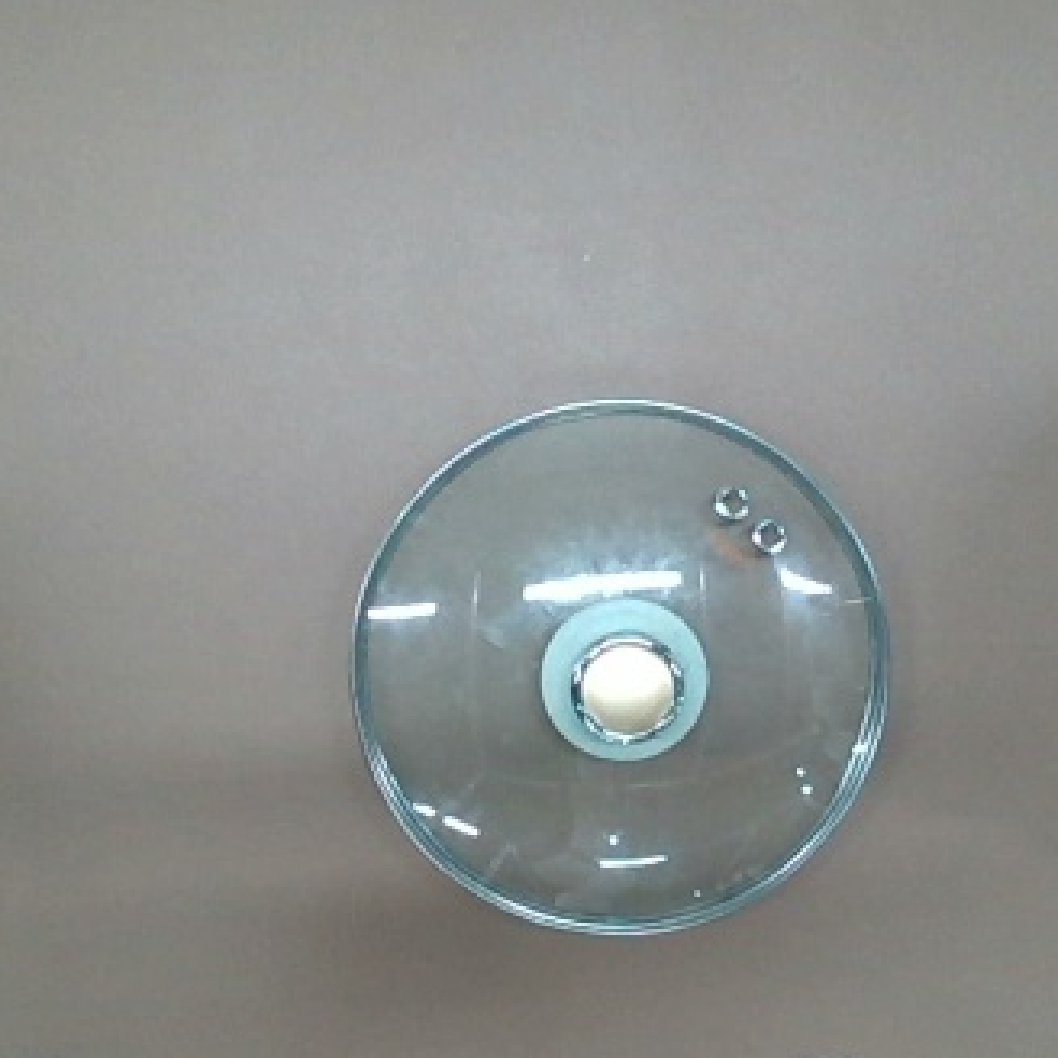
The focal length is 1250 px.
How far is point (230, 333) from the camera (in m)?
0.55
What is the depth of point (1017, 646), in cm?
55.2
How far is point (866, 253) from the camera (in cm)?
53.6
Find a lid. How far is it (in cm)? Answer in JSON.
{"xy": [620, 653], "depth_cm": 50.2}
